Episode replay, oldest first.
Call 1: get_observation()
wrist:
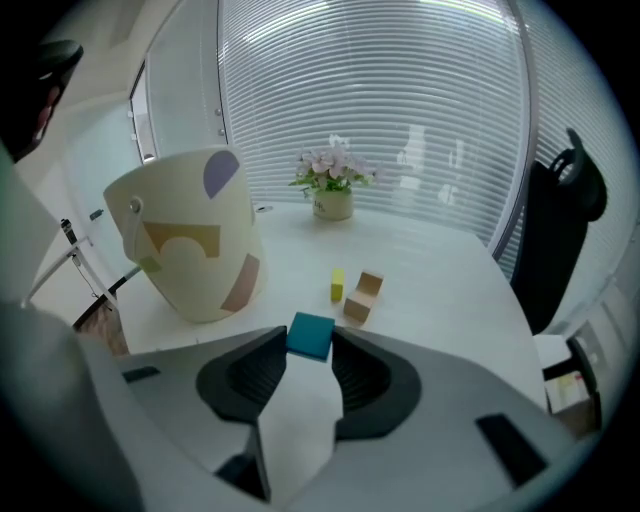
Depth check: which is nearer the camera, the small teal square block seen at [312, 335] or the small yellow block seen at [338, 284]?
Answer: the small teal square block
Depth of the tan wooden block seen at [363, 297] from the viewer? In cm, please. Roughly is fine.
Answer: 17 centimetres
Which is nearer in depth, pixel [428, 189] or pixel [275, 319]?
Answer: pixel [275, 319]
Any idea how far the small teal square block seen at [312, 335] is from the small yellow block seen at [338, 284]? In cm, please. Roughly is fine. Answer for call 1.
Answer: 8 centimetres
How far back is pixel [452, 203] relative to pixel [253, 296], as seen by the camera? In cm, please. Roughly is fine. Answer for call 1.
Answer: 15 centimetres
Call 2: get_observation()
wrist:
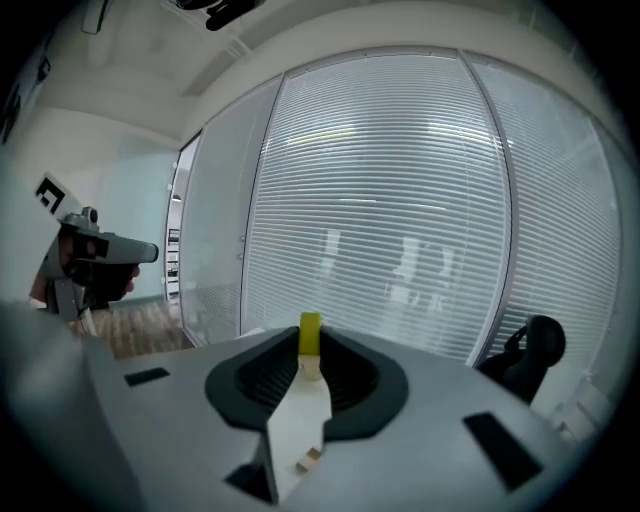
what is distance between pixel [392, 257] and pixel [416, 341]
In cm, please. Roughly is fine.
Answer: 31 centimetres
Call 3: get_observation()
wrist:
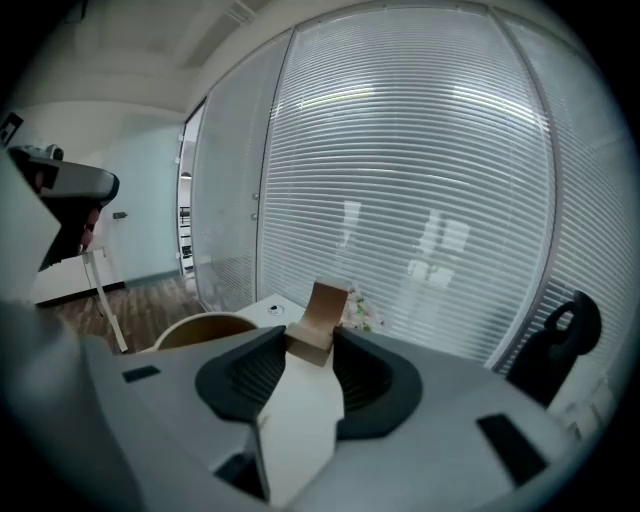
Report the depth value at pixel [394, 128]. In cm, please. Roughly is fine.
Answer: 35 centimetres
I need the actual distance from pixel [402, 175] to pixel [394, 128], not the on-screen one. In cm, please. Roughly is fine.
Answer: 15 centimetres
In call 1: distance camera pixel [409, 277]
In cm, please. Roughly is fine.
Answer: 22 centimetres
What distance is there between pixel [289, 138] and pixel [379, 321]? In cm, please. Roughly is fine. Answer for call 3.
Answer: 73 centimetres
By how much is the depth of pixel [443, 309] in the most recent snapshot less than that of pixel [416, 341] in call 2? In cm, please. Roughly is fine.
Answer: 6 centimetres
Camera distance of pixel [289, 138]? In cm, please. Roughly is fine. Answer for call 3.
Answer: 53 centimetres
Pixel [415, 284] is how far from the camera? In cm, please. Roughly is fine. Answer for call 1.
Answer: 21 centimetres
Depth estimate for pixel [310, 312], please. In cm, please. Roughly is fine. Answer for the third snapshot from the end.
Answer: 19 centimetres
